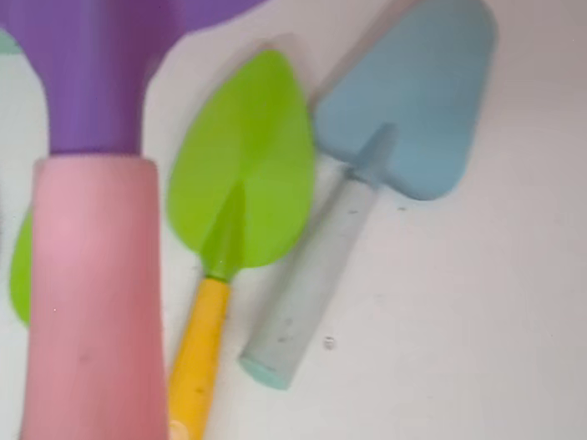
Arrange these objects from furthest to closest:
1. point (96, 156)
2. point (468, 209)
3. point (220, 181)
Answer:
point (468, 209)
point (220, 181)
point (96, 156)

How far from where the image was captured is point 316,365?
1.007ft

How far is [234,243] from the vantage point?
0.305 m

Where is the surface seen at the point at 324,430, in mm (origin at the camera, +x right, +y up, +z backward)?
(13, -101, -303)

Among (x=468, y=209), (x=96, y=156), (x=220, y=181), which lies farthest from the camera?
(x=468, y=209)

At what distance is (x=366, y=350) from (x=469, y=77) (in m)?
0.142

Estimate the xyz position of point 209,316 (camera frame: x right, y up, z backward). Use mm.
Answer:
(-44, -46, -289)

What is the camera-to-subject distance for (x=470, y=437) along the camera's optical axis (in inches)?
12.38

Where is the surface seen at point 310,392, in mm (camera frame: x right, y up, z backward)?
(6, -84, -304)

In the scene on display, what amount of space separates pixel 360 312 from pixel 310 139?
0.088 m

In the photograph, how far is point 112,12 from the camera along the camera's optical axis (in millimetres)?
79

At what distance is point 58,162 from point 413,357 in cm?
26.7

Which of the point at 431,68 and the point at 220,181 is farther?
the point at 431,68

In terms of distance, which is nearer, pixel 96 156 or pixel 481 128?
pixel 96 156

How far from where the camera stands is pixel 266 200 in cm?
31.1

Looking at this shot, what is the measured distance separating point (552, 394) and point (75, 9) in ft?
1.010

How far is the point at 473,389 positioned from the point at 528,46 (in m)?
0.167

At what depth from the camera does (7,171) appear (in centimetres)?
29.1

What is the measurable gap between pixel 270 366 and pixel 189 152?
0.374ft

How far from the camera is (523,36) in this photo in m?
0.350

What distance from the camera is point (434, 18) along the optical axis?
340 millimetres

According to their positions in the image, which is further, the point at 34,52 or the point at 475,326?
the point at 475,326

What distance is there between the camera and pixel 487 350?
32.2cm
